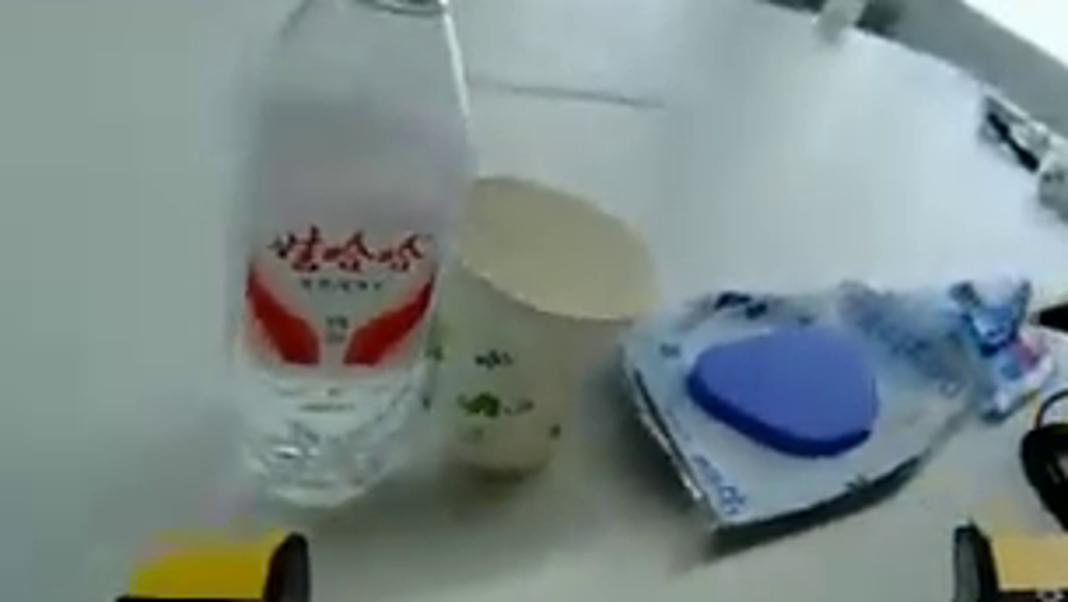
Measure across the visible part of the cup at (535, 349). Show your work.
Actual span: about 9.8 cm
Edge pixels: (505, 475), (573, 193)
Span in pixels = sqrt((573 - 505)^2 + (475 - 193)^2) = 290 px
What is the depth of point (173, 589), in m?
0.079
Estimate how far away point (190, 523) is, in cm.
18.1
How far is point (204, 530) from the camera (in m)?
0.181
